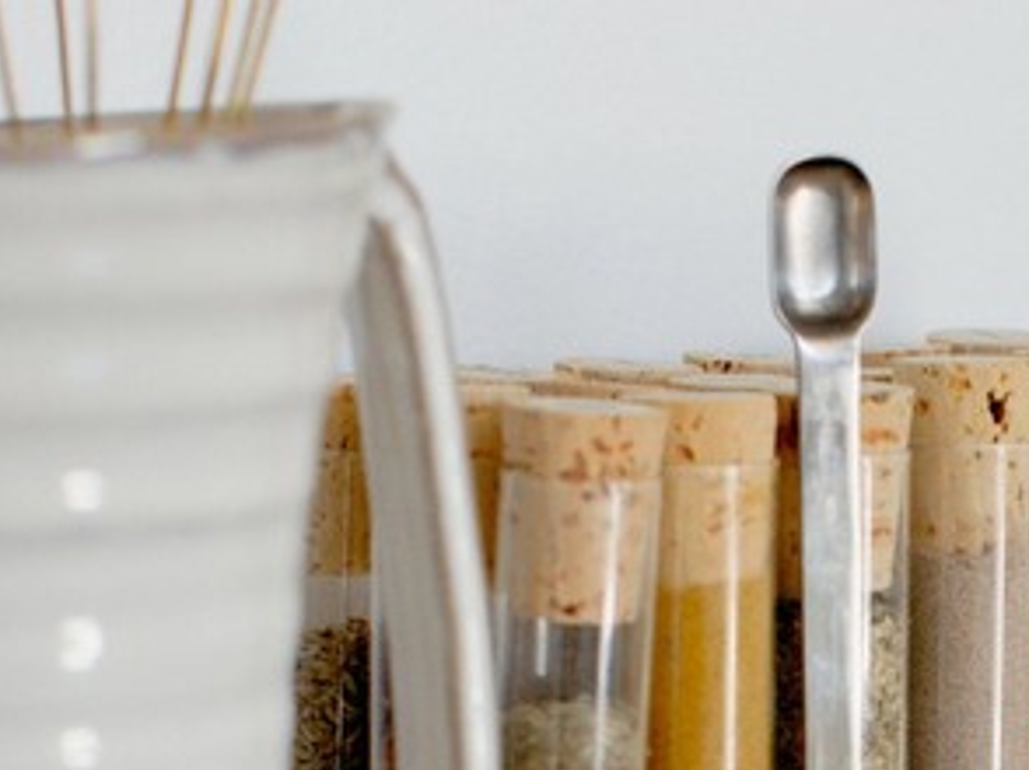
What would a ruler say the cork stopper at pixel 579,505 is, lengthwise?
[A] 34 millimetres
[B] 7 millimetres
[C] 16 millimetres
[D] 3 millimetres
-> [A]
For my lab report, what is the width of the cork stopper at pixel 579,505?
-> 22 millimetres
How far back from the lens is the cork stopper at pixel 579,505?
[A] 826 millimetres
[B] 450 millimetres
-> [A]
